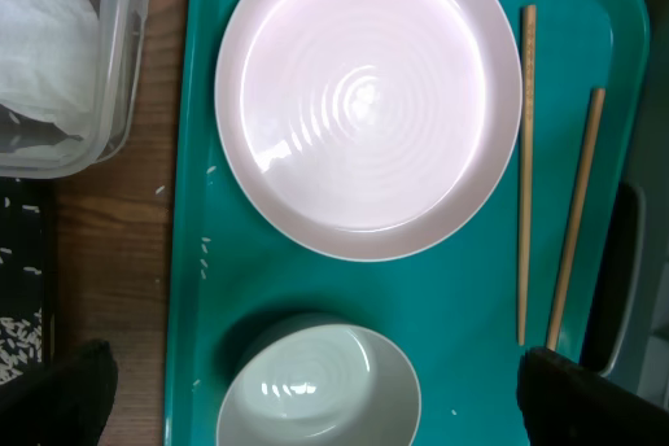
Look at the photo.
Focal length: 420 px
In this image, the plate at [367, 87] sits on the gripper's right.
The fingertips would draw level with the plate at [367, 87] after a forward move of 19cm.
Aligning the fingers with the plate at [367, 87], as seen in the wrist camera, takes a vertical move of 3cm up.
